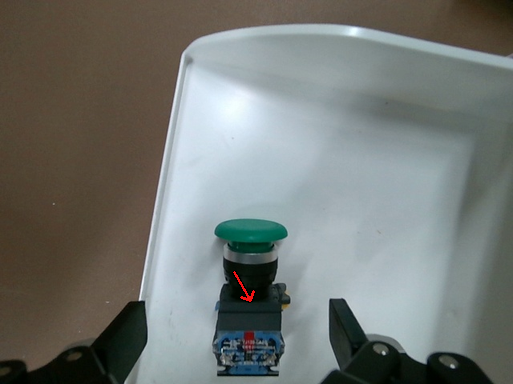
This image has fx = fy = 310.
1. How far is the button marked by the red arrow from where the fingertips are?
1 centimeter.
